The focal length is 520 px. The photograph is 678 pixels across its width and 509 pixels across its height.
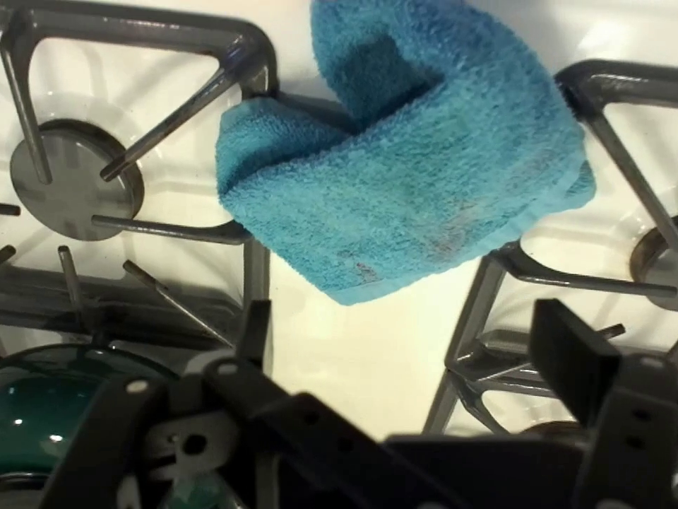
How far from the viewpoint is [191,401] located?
111 millimetres

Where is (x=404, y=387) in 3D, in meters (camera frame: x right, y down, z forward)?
(0.054, 0.110, 0.434)

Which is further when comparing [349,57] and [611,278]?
[611,278]

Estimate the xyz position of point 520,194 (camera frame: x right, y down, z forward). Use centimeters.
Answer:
(7.9, -2.6, 23.3)

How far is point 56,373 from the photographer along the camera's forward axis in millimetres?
345

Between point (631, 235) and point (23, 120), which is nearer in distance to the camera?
point (23, 120)

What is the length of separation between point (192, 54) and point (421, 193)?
15.5 cm

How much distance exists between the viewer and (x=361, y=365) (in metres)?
0.422

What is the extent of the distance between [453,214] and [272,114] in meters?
0.099

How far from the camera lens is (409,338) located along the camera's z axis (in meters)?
0.400

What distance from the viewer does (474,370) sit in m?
0.399

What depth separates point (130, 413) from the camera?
0.323ft

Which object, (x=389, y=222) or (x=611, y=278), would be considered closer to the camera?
(x=389, y=222)

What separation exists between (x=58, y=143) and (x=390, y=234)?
0.213 meters

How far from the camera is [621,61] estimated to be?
0.856 ft

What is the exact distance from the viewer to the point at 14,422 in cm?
32.9

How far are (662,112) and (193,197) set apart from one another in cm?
27.6
